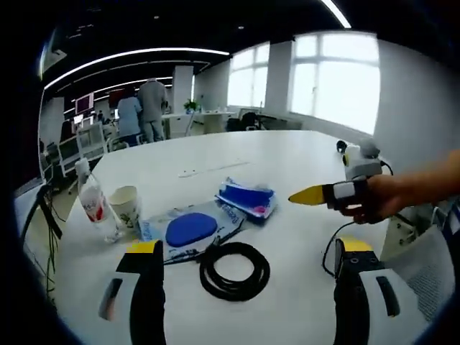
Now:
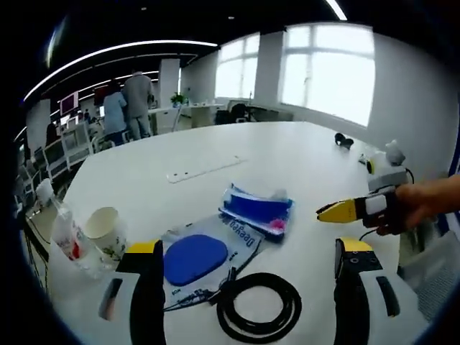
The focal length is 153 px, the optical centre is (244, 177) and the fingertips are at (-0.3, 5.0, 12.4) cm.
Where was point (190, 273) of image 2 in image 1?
[185, 238]
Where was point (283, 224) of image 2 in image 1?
[265, 209]
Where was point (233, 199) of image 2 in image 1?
[227, 189]
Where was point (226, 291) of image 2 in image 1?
[209, 254]
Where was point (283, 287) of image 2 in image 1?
[255, 255]
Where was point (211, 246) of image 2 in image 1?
[205, 221]
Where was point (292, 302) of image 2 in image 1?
[261, 268]
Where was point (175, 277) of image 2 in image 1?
[173, 239]
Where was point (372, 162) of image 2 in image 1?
[347, 155]
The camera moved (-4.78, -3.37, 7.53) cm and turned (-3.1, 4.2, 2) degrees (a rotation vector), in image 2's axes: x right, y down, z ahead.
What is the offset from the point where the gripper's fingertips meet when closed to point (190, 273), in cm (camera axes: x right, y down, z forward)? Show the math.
Match in image 1: (185, 238)
Lens distortion: too large to triangulate
Depth by eye ≈ 17.7 cm
Right of the camera ≈ -7.8 cm
Down from the camera ≈ 13.7 cm
From the fingertips = (right, down, depth) - fingertips = (-7.8, 13.7, 17.7) - (-0.3, 5.0, 12.4) = (-7.5, 8.7, 5.3) cm
Between the fingers? no
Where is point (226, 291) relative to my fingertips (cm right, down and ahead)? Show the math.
Match in image 1: (209, 254)
Lens distortion: too large to triangulate
Depth by eye ≈ 16.1 cm
Right of the camera ≈ -2.5 cm
Down from the camera ≈ 15.2 cm
From the fingertips = (right, down, depth) - fingertips = (-2.5, 15.2, 16.1) - (-0.3, 5.0, 12.4) = (-2.2, 10.2, 3.7) cm
Between the fingers? no
